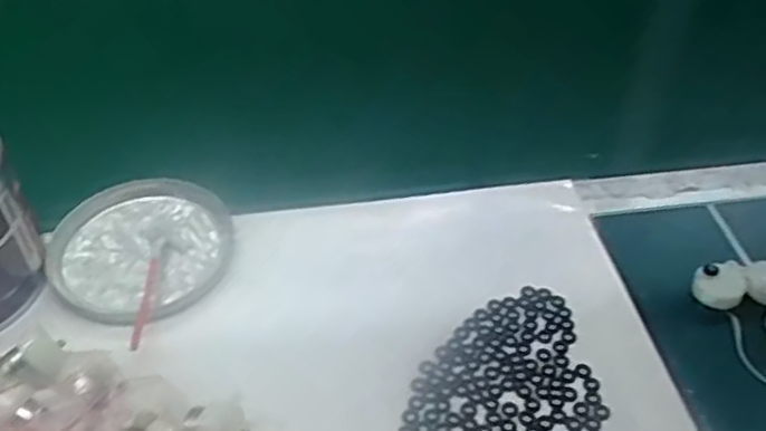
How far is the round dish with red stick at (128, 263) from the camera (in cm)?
56.2
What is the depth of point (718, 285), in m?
0.521
